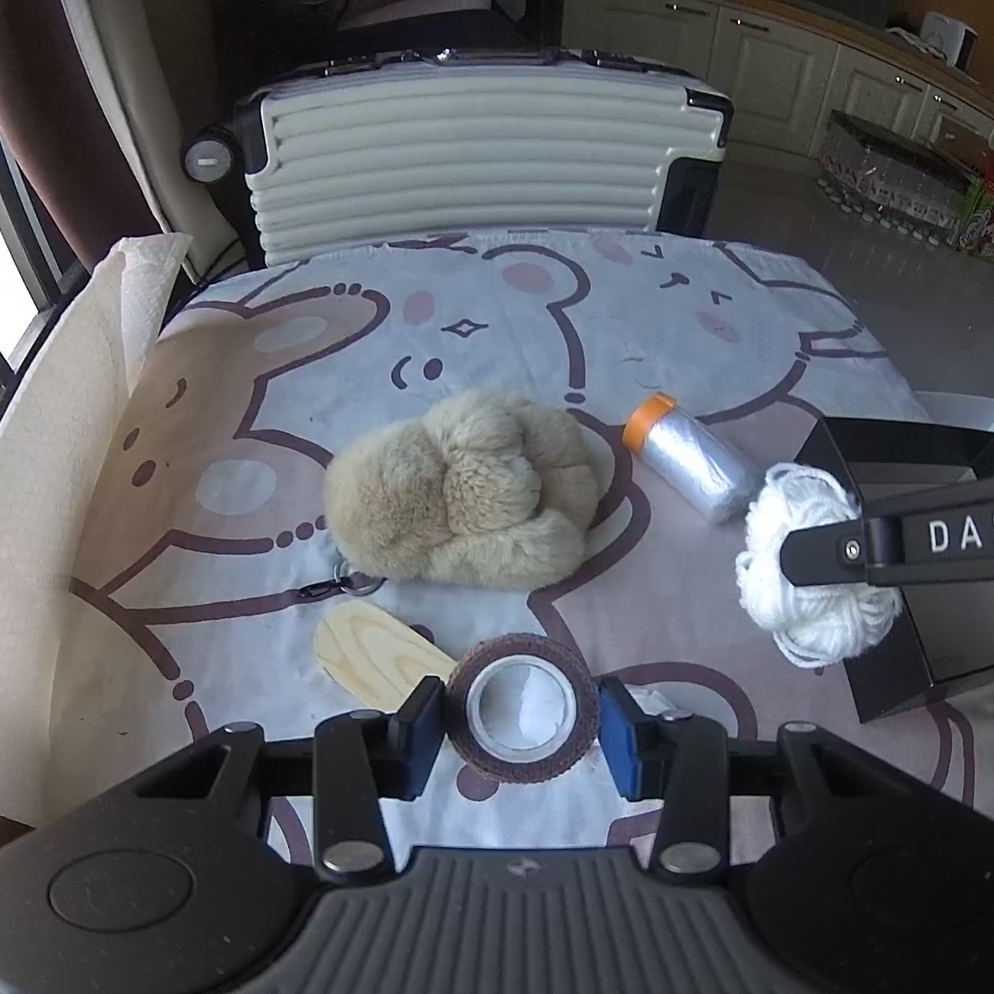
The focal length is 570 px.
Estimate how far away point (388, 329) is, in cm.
43.8
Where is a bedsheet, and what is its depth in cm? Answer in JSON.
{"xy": [202, 540], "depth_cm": 33.6}
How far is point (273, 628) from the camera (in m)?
0.305
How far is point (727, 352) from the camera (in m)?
0.441
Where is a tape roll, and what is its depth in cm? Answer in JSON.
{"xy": [521, 695], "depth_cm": 14.4}
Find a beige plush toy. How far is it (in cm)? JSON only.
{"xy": [478, 492], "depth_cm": 27.9}
